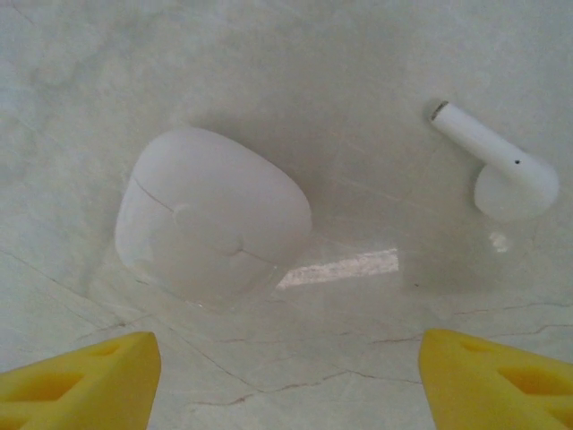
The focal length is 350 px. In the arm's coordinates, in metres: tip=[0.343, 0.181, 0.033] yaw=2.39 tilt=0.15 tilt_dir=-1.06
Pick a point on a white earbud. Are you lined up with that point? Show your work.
White earbud: pixel (501, 169)
Spot straight below the gripper: (296, 300)
Offset right in the image ≈ 0.048 m
Offset up in the image ≈ 0.046 m
Image right, in the arm's axes = (cos(yaw), sin(yaw)) = (cos(2.39), sin(2.39)) = (-0.731, 0.683)
Image up, in the arm's axes = (-sin(yaw), cos(yaw)) = (-0.683, -0.731)
Move = offset right · image right + offset up · image up = 0.048 · (-0.731, 0.683) + 0.046 · (-0.683, -0.731) = (-0.067, -0.001) m
Target = tip + move = (0.343, 0.181) + (-0.067, -0.001) = (0.276, 0.180) m
Length of the move = √((-0.067)² + (-0.001)²) = 0.067 m
Lined up (within 0.02 m)? 0.067 ≥ 0.02, so no
